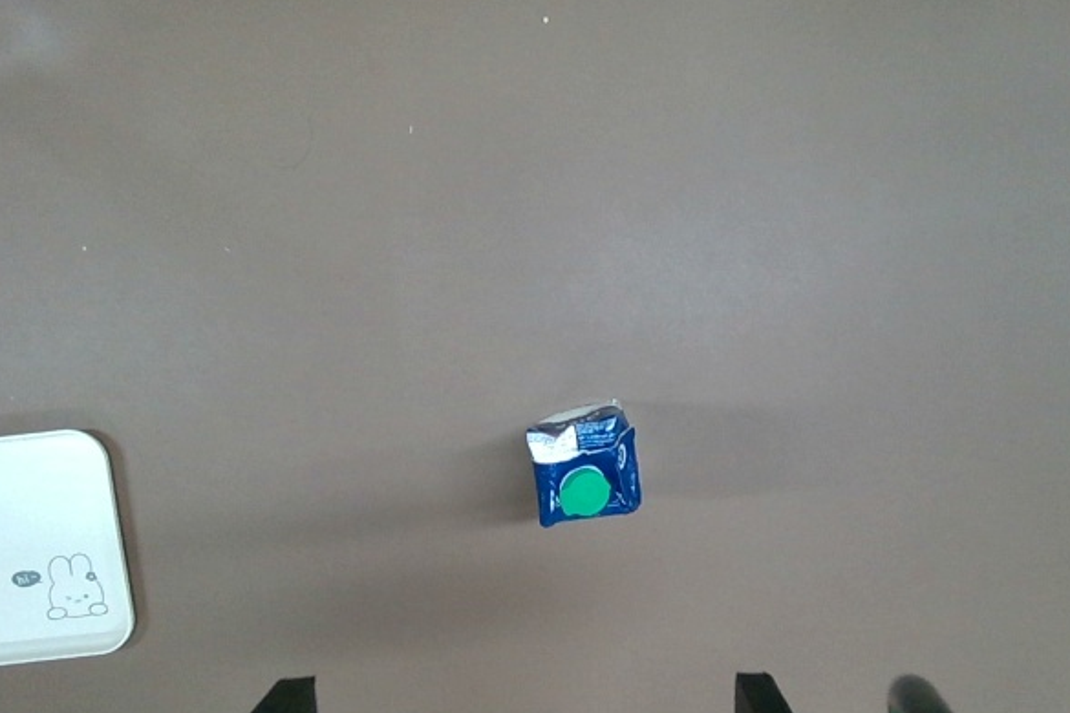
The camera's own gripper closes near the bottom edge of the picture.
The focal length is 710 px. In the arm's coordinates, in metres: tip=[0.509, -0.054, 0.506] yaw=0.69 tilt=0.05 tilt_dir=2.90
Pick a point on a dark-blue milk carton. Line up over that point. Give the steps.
Dark-blue milk carton: pixel (582, 445)
Going straight down, the gripper lands at: (567, 484)
Offset right in the image ≈ 0.011 m
Offset up in the image ≈ 0.026 m
Image right, in the arm's axes = (cos(yaw), sin(yaw)) = (cos(0.69), sin(0.69)) = (0.771, 0.637)
Image up, in the arm's axes = (-sin(yaw), cos(yaw)) = (-0.637, 0.771)
Move = offset right · image right + offset up · image up = 0.011 · (0.771, 0.637) + 0.026 · (-0.637, 0.771) = (-0.008, 0.027) m
New position = tip + move = (0.509, -0.054) + (-0.008, 0.027) = (0.501, -0.027) m
Length of the move = √((-0.008)² + 0.027²) = 0.028 m
Lined up to begin with (within 0.02 m)? 0.028 ≥ 0.02, so no
